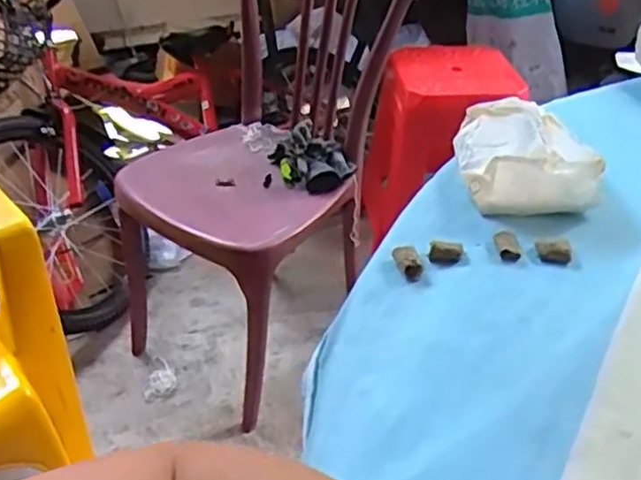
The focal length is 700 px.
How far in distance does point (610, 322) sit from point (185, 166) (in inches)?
43.96

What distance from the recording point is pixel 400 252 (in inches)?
19.80

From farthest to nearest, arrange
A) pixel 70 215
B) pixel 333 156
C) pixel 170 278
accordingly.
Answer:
pixel 170 278 → pixel 70 215 → pixel 333 156

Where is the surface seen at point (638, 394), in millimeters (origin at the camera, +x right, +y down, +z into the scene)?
(185, 90, 397)

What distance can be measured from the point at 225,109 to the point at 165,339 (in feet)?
3.225

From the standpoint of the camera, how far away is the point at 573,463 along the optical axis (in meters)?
0.362

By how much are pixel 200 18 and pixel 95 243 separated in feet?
3.639

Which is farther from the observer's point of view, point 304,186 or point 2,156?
point 2,156

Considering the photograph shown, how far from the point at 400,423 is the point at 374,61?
1.012 meters

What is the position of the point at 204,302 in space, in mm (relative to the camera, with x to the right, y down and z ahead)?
(-293, 160, 1810)

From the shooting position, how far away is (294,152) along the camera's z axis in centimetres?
138.0

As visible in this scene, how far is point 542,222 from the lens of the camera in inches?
21.21

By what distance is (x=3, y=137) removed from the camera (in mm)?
1711

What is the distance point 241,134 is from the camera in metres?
1.535

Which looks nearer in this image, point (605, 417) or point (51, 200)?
point (605, 417)

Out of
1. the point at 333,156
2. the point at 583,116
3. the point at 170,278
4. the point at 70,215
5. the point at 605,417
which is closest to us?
the point at 605,417

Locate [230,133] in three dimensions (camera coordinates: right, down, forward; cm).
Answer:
(-19.9, -23.8, 157.3)

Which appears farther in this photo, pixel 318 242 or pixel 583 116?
pixel 318 242

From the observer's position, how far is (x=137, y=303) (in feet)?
5.787

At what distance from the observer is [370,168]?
1.756 metres

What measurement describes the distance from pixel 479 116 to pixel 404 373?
30.7cm

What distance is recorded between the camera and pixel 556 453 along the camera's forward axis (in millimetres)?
366

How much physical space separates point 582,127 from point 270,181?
837 mm
